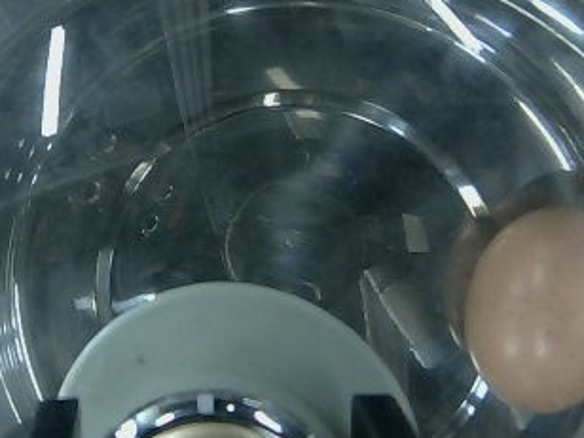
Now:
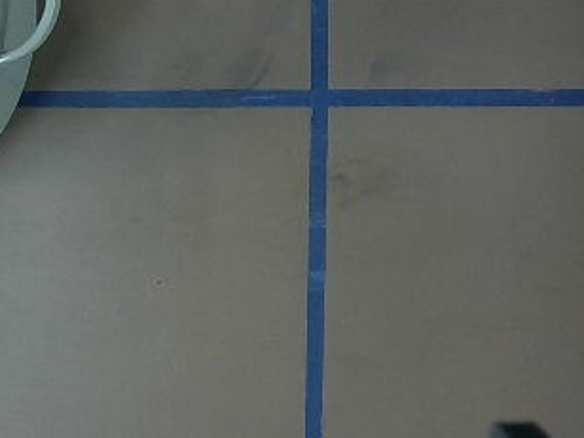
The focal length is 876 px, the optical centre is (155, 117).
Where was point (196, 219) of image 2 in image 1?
out of view
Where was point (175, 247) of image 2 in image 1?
out of view
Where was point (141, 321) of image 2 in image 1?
out of view
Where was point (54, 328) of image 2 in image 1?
out of view
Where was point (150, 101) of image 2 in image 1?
out of view
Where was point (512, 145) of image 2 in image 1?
out of view
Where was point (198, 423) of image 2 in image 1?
out of view
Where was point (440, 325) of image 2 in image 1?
out of view
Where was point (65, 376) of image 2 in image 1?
out of view
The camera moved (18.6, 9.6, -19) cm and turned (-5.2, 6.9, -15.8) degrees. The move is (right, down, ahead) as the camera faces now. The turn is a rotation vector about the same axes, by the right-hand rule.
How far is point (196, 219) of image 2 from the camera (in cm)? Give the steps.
Same point in image 1: out of view, so can't triangulate
Depth by eye ≈ 51.6 cm
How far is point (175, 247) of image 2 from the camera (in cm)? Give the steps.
Same point in image 1: out of view, so can't triangulate
Depth by eye ≈ 51.9 cm
